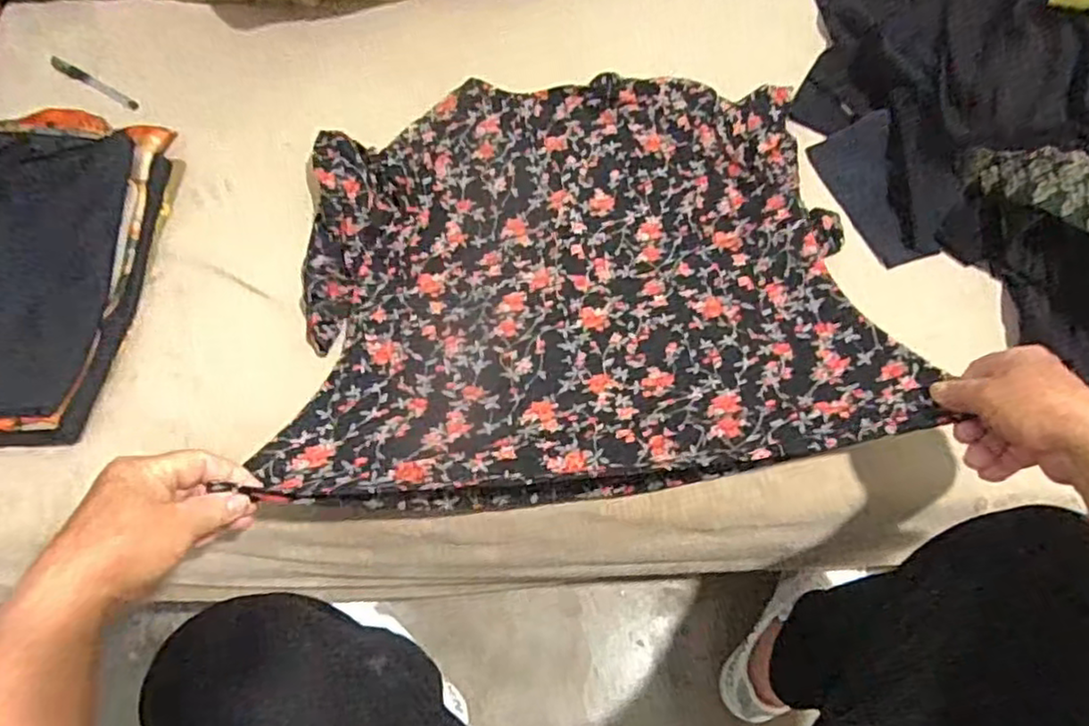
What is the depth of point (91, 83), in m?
0.785
